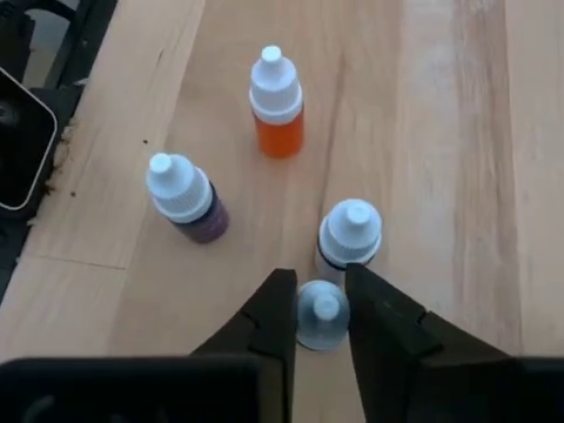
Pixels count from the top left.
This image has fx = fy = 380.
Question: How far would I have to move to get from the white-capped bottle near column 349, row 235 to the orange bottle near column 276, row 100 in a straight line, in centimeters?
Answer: 5.0 centimeters.

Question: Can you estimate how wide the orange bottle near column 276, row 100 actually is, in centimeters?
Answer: 1.7 centimeters.

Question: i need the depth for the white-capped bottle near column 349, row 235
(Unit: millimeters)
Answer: 102 millimeters.

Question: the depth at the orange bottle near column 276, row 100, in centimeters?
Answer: 12.1 centimeters.

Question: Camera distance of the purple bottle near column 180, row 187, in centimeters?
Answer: 10.7 centimeters.

